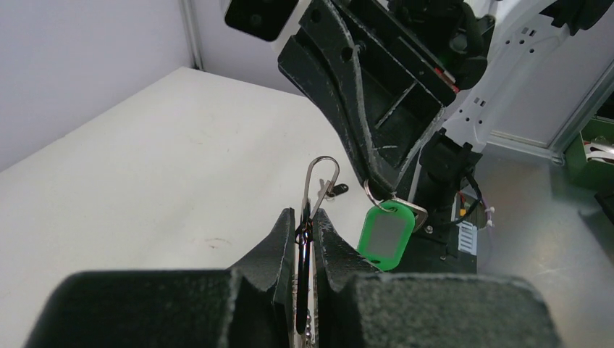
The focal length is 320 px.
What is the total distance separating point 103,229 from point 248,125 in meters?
0.37

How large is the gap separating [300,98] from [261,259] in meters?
0.79

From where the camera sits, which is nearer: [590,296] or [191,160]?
[590,296]

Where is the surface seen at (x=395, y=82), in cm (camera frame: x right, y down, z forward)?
(5.1, -5.7, 19.0)

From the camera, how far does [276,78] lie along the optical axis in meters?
0.92

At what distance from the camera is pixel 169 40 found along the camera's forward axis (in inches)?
34.30

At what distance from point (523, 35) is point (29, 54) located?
2.666 feet

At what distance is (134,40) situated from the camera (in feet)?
2.53

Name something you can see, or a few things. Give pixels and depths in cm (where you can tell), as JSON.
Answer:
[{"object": "green-headed key", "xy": [388, 234], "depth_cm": 14.1}, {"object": "metal keyring", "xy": [321, 174]}, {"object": "black-headed key", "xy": [334, 190]}]

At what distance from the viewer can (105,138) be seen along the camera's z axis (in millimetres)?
687

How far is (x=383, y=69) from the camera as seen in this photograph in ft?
0.62

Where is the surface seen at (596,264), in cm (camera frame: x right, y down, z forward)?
(47.5, 14.4, 51.6)

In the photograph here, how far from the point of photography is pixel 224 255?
0.49m

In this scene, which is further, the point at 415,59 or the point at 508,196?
the point at 508,196

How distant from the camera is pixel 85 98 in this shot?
27.78 inches

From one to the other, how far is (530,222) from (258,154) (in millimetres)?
546

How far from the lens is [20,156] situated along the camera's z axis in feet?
2.04
